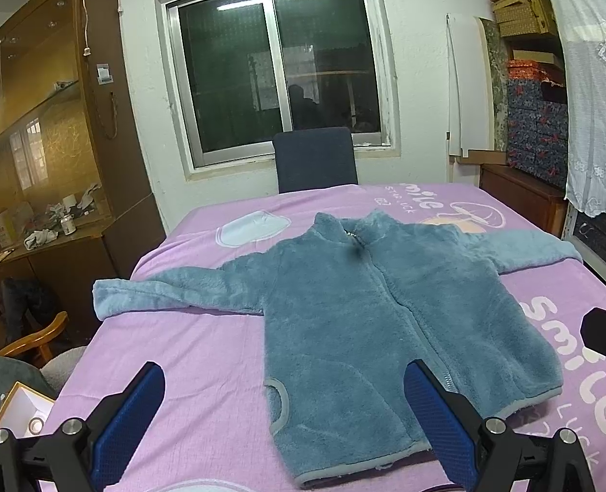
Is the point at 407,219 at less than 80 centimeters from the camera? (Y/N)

Y.

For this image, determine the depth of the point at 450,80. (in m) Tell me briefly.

The point at 450,80 appears at a camera distance of 1.268 meters.

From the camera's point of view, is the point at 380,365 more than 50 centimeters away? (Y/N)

N.

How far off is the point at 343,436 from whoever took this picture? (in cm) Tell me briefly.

Along the camera's viewing axis, the point at 343,436 is 21.1 centimeters out.

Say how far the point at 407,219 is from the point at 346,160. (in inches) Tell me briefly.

The straight-line distance between the point at 407,219 and the point at 346,160 is 35.7 inches.

